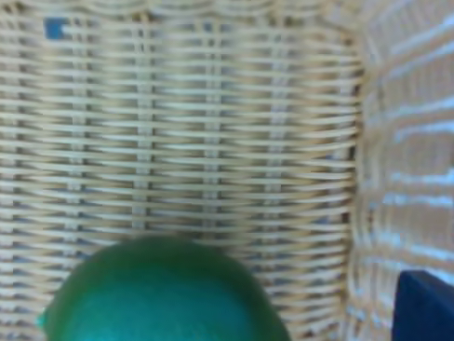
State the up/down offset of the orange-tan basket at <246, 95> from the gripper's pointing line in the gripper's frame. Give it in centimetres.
1.2 centimeters up.
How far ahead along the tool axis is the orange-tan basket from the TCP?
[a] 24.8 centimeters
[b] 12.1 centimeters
b
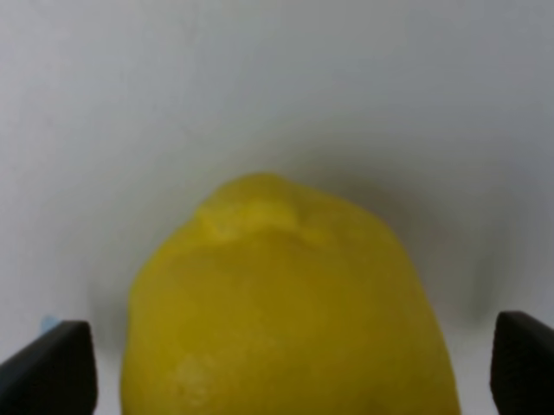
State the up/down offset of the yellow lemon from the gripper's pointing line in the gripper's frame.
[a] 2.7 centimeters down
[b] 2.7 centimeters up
b
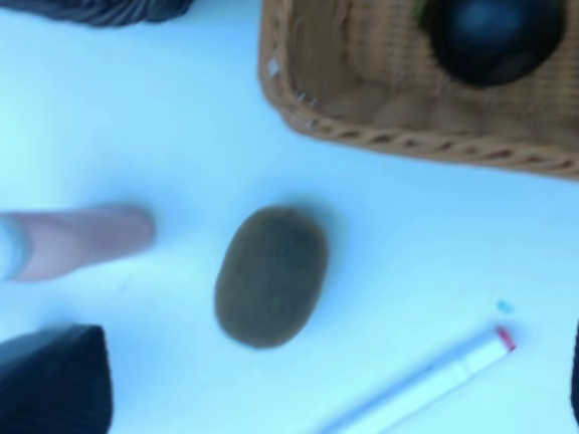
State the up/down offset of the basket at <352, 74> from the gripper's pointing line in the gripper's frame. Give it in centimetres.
1.0 centimeters up.
